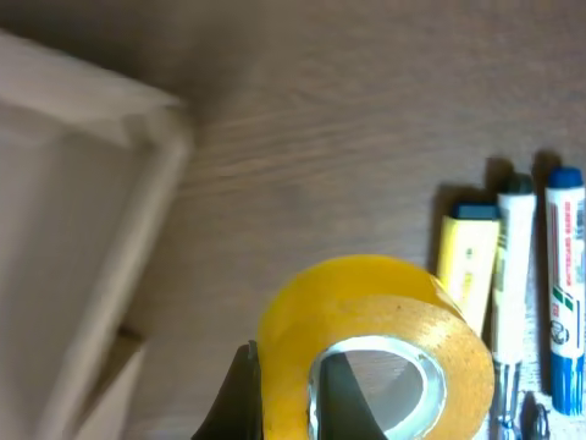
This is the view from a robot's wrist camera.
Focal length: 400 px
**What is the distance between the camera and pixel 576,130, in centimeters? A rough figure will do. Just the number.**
19

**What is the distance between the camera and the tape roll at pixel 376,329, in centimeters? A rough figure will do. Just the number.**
8

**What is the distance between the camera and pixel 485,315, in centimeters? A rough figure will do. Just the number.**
22

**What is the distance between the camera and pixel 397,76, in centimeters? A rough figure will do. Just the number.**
19

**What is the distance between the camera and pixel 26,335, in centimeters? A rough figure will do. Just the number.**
24

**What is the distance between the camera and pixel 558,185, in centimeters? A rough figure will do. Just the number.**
19

